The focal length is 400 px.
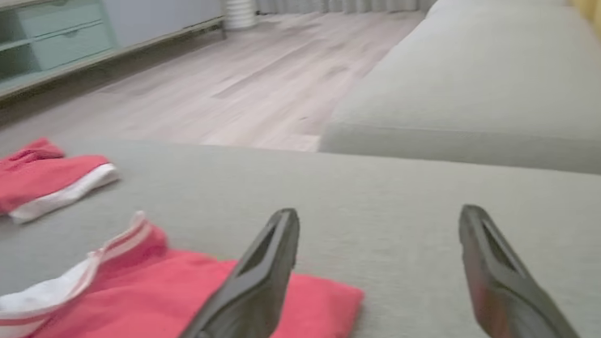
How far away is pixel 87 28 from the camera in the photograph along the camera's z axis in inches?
93.02

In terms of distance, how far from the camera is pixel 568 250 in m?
0.280

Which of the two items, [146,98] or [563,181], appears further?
[146,98]

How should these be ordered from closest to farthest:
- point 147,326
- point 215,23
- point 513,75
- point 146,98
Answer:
1. point 147,326
2. point 513,75
3. point 146,98
4. point 215,23

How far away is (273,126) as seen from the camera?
162.7cm

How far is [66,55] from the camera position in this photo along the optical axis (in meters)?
2.294

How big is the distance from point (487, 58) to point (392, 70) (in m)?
0.206

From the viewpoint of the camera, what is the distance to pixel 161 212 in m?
0.431

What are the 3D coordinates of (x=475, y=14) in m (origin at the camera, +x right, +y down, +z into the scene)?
(0.562, -0.505, 1.240)

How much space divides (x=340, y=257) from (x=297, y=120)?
1.362m

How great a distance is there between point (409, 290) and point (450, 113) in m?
0.434

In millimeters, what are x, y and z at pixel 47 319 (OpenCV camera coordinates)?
(-151, 91, 262)

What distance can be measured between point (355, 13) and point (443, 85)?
3.383 meters

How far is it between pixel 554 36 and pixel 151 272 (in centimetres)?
102.6

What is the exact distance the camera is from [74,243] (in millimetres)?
411

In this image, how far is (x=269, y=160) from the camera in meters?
0.511

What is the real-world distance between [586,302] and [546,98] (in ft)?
1.567

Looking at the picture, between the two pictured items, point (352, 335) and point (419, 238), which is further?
point (419, 238)

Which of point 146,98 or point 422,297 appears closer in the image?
point 422,297

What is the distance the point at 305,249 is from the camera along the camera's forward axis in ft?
1.097

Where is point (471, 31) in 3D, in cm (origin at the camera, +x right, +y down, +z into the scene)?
(46.2, -37.7, 103.8)

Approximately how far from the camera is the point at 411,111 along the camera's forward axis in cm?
66.3

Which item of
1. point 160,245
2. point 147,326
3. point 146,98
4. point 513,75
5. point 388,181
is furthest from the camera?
point 146,98
